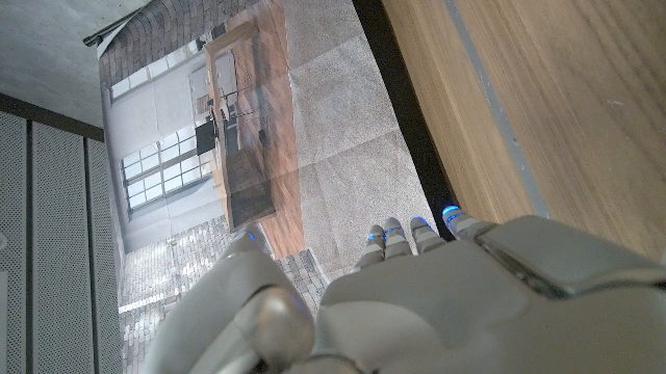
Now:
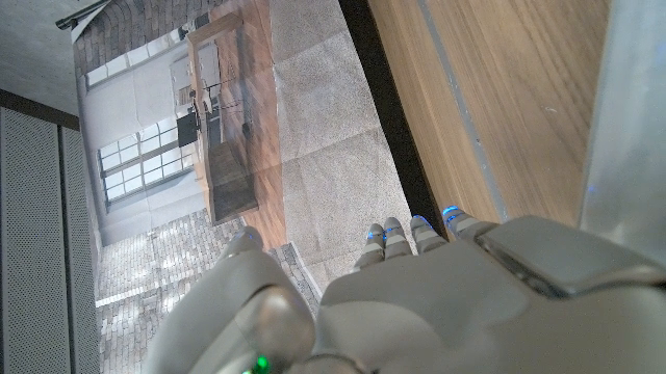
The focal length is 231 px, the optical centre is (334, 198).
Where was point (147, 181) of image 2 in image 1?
[167, 189]
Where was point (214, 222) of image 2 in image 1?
[232, 229]
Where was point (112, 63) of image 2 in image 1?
[134, 76]
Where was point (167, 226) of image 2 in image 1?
[186, 234]
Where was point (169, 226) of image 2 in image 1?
[188, 234]
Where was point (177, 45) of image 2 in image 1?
[195, 55]
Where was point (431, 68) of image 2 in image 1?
[457, 66]
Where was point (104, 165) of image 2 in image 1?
[127, 174]
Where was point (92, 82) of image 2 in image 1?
[115, 95]
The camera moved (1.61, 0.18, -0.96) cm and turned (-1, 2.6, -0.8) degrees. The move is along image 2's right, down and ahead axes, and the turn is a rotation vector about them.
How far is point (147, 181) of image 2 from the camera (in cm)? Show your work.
Same point in image 1: (167, 189)
Lens distortion: small
Without the rotation = (167, 189) rotated by (1, -2.6, 0.8) degrees = (150, 182)
Parallax in x = 150 - 147 = 3 px, too small to triangulate
Depth by eye ~ 59.3 cm
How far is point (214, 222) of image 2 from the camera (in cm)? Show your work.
Same point in image 1: (232, 229)
Lens distortion: small
Without the rotation = (232, 229) rotated by (1, -2.6, 0.8) degrees = (219, 224)
Parallax in x = 219 - 214 = 5 px, too small to triangulate
Depth by eye ~ 53.7 cm
